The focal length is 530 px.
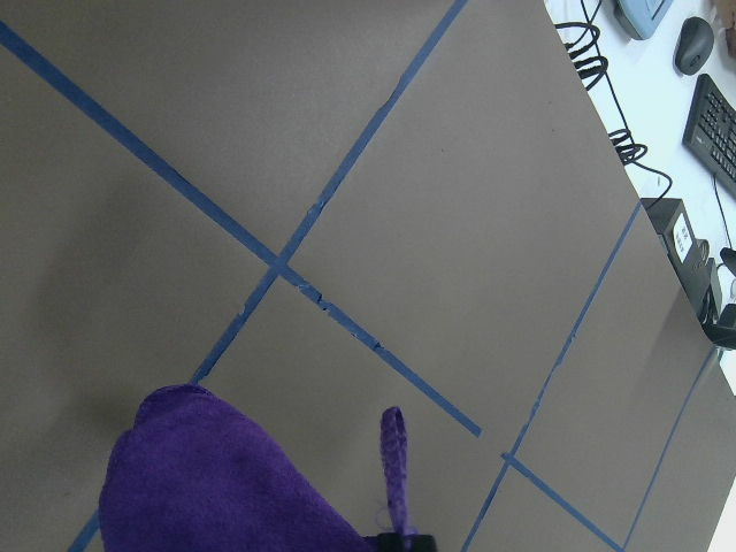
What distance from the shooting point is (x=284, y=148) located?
40.5 cm

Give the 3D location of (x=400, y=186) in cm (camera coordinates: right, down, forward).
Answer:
(2.9, -8.3, 47.9)

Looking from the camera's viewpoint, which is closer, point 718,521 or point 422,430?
point 422,430

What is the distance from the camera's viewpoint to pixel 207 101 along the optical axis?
0.366 metres

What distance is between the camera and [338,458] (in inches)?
18.77

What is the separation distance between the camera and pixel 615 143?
78.1 centimetres

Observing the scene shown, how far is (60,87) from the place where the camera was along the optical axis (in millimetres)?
312

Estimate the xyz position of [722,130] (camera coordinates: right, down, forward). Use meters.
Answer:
(0.718, -0.302, 1.079)

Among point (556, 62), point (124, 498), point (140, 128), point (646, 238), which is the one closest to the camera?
point (124, 498)

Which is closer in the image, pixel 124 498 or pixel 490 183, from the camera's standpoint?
pixel 124 498

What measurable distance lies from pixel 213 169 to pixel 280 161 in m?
0.053

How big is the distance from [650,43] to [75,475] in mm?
1007

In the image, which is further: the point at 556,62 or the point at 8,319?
the point at 556,62

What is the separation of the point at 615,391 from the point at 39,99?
769 millimetres

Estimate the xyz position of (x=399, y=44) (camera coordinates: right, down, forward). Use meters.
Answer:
(0.027, -0.201, 0.457)

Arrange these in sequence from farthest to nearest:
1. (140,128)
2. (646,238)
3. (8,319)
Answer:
(646,238) > (140,128) > (8,319)

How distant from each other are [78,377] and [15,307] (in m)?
0.058

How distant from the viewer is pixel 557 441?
0.694 meters

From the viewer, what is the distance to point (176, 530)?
0.757 feet

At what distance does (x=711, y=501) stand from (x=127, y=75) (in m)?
1.288

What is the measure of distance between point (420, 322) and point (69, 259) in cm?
30.5

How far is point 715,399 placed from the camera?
103.2 cm

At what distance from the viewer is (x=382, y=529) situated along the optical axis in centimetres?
51.8
